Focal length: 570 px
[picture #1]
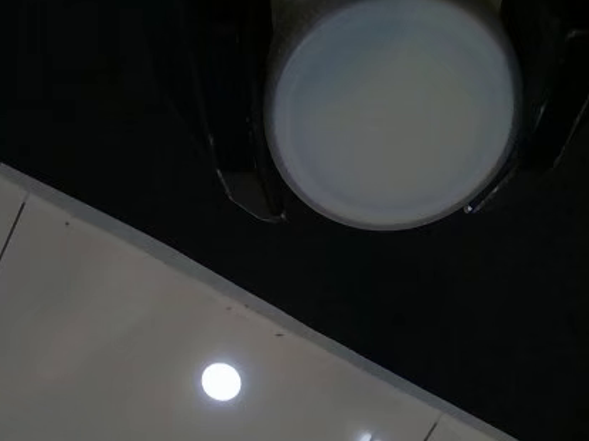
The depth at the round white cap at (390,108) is 8 cm.
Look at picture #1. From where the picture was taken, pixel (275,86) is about 8 cm away.
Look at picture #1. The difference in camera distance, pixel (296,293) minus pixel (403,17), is 65 cm.
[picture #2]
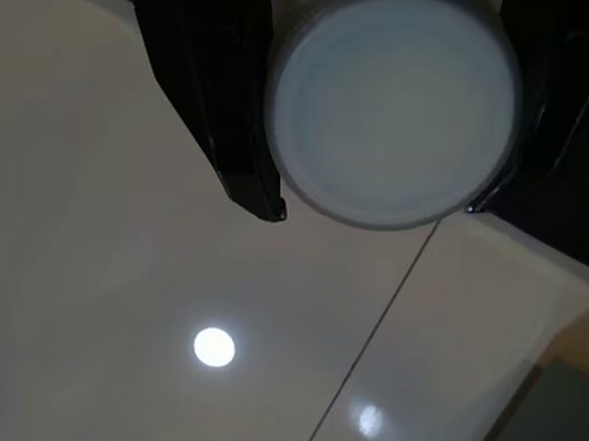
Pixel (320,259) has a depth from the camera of 72 cm.
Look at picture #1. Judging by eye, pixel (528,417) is 72 cm from the camera.
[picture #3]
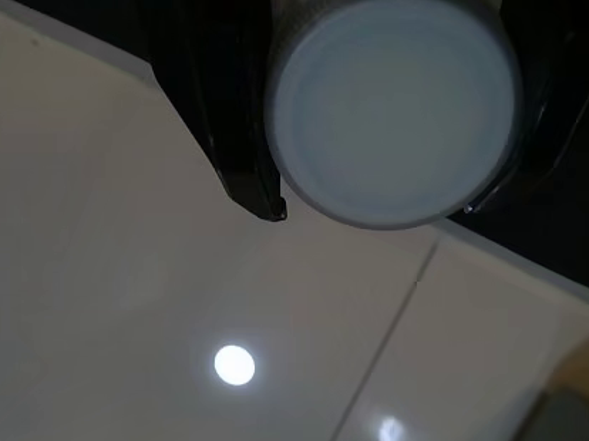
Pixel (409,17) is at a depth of 7 cm.
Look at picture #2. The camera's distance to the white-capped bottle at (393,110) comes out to 8 cm.
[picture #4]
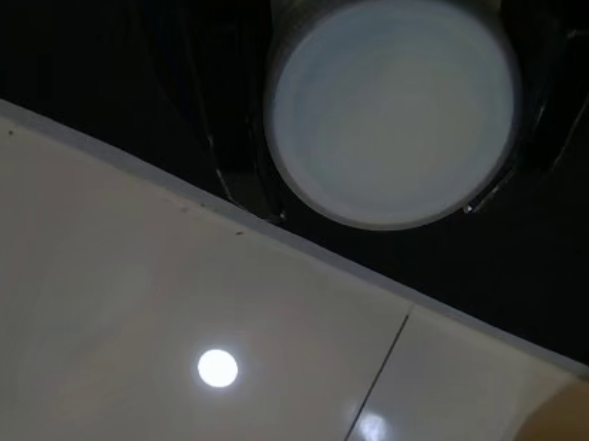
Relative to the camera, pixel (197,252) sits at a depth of 73 cm.
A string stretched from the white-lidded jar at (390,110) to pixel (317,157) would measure 1 cm.
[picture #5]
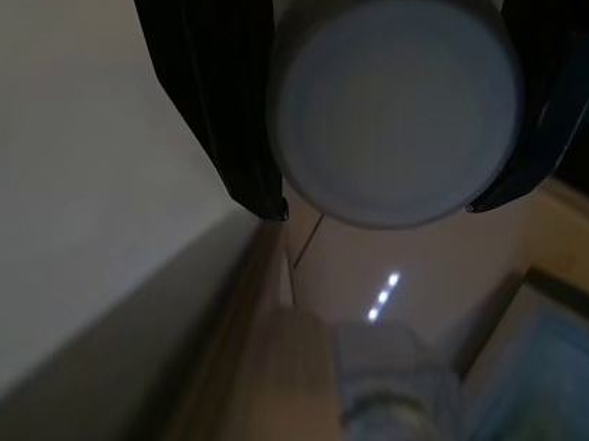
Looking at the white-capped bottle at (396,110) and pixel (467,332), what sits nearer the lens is the white-capped bottle at (396,110).
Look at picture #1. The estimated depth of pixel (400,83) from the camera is 8 cm.
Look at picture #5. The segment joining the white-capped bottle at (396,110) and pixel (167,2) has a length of 3 cm.
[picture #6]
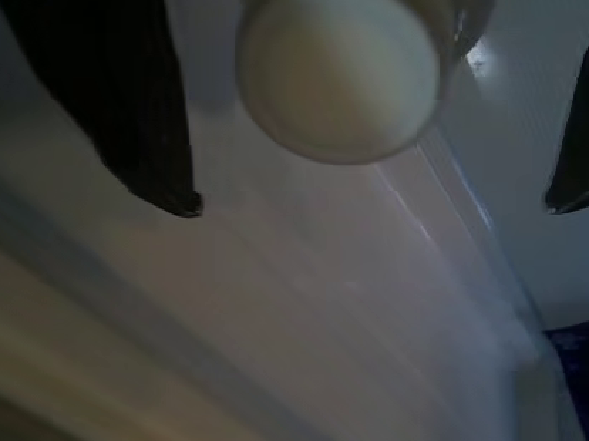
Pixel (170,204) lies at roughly 10 cm from the camera.
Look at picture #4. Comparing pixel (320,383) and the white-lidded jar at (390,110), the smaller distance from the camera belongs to the white-lidded jar at (390,110).
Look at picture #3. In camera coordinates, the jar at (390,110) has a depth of 7 cm.
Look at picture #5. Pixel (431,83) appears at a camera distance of 7 cm.
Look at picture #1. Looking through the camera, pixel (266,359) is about 73 cm away.
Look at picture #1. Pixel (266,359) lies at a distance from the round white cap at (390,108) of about 69 cm.
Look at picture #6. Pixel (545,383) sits 41 cm from the camera.
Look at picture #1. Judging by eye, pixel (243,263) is 72 cm from the camera.
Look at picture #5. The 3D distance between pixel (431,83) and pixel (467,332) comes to 77 cm.
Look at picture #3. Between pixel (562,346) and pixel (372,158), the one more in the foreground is pixel (372,158).
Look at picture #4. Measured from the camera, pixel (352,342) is 73 cm away.
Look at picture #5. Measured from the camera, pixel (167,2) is 7 cm away.
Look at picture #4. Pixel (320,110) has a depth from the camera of 7 cm.
